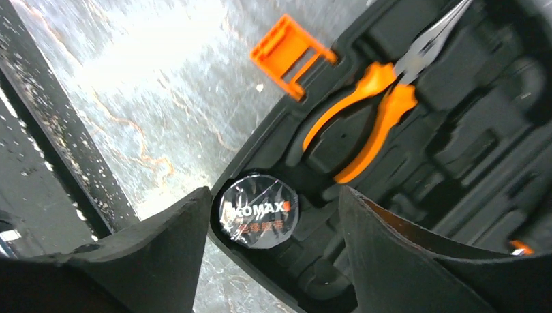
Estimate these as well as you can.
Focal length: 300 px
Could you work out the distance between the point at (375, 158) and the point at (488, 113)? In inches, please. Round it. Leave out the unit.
3
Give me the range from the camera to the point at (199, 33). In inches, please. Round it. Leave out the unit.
8
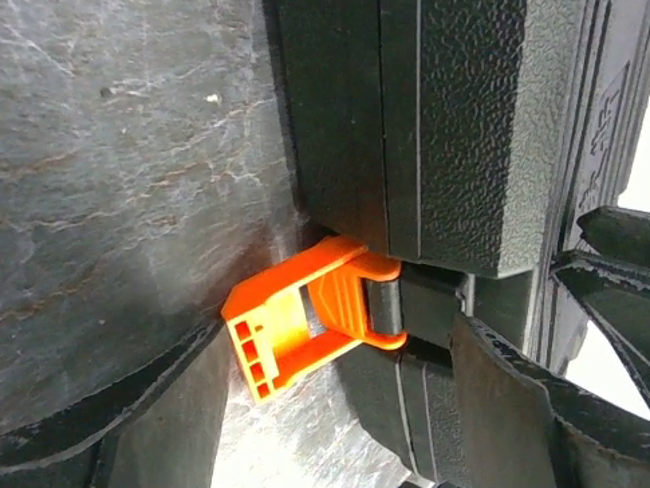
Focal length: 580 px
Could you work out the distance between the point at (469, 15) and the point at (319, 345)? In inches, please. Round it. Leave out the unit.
4
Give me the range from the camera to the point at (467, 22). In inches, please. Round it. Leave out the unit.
4
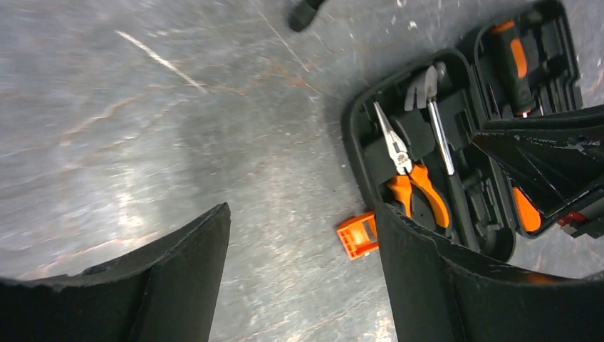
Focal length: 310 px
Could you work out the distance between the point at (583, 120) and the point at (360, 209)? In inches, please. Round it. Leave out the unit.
7
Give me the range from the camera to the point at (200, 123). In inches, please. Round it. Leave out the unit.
10
